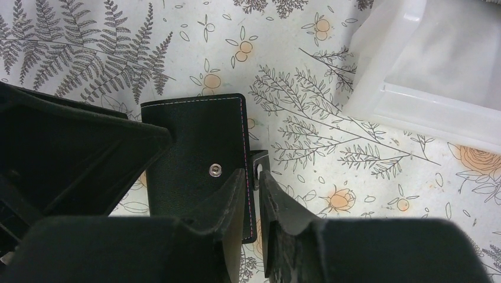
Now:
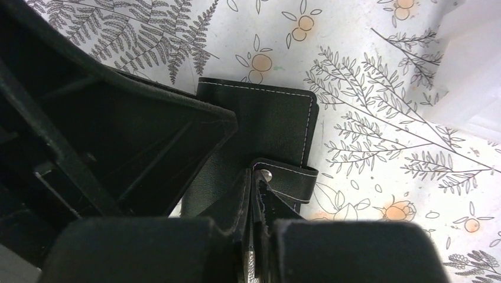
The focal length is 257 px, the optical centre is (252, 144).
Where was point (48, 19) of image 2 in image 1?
[24, 56]
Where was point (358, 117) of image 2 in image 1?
[297, 120]
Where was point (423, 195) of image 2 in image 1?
[360, 182]
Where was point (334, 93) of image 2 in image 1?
[275, 102]
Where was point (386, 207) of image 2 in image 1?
[330, 196]
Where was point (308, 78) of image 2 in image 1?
[251, 91]
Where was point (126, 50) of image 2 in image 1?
[95, 78]
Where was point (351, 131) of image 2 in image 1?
[292, 133]
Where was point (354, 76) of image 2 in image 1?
[289, 87]
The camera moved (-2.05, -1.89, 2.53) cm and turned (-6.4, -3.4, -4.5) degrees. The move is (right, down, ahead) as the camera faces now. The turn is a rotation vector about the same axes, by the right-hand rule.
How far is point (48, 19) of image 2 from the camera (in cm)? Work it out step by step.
Match in image 1: (24, 56)
Lens distortion: small
Corrected for the turn = (24, 56) rotated by (6.4, 3.4, 4.5) degrees = (48, 10)
Shift in y = 10 − 19 = -9 px, too small to triangulate
Depth by eye ≈ 17.1 cm
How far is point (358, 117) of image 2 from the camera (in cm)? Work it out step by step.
Match in image 1: (297, 120)
Lens distortion: small
Corrected for the turn = (297, 120) rotated by (6.4, 3.4, 4.5) degrees = (317, 94)
Shift in x = 317 − 358 = -41 px
Pixels from centre = 317 − 252 = 65 px
Depth = (focal length × move right − pixels from centre × move ahead) / shift = (257 × (-2.05) − 65 × 2.53) / (-41) = (-526.85 − 164.45) / (-41) = -691.3 / (-41) = 16.9 cm
